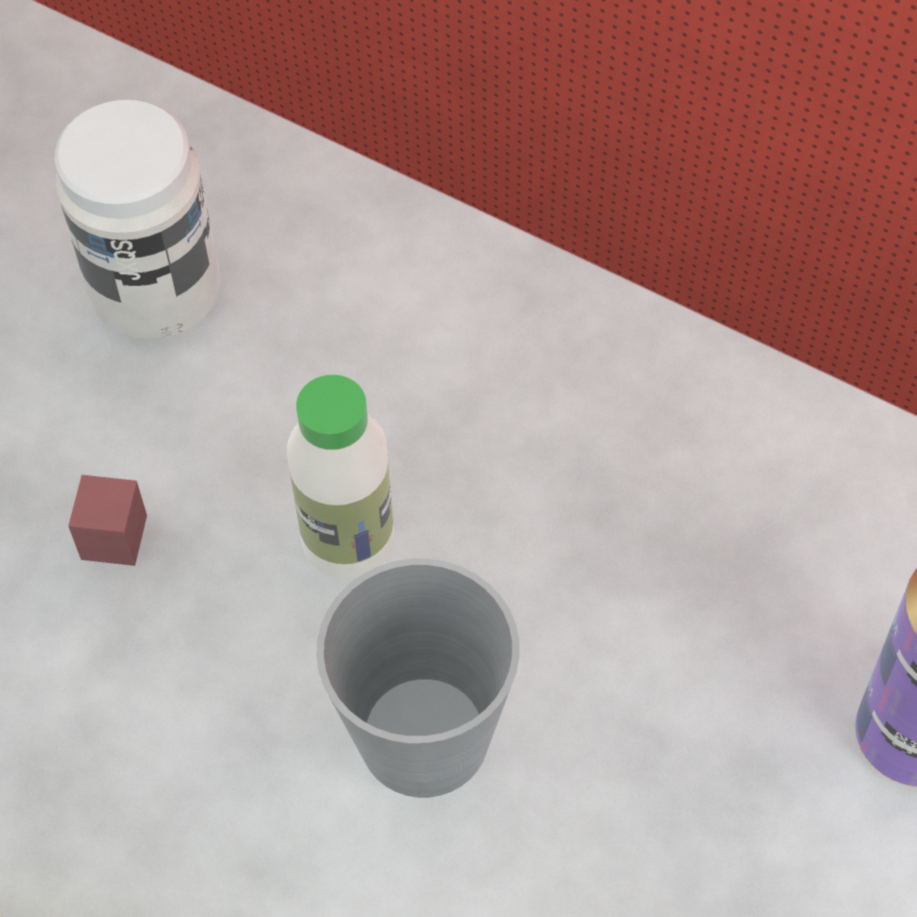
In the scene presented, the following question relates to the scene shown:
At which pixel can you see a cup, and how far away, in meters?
[419, 671], 0.903 meters

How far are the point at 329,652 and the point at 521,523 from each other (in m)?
0.157

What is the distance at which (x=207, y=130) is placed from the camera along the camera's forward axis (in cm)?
107.9

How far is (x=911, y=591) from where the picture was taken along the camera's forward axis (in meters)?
0.785

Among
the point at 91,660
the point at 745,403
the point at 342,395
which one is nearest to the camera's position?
the point at 342,395

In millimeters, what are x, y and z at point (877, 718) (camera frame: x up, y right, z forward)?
(-111, 179, 854)

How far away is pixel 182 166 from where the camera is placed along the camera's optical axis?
0.924 m

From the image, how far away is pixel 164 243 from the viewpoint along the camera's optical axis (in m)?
0.943

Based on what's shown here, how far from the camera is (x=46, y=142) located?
42.38 inches

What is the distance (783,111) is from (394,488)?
1.419 ft

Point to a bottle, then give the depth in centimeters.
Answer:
(340, 479), 86.4 centimeters

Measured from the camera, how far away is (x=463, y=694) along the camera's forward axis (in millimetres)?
904

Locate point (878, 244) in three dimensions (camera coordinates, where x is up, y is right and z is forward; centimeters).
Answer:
(13.9, 27.2, 129.5)

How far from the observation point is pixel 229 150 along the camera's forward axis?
1.072 m

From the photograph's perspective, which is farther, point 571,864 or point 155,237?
point 155,237

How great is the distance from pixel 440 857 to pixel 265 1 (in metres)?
0.787

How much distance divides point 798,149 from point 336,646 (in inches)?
22.55

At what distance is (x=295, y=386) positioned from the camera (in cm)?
99.5

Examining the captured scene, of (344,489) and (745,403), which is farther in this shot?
(745,403)
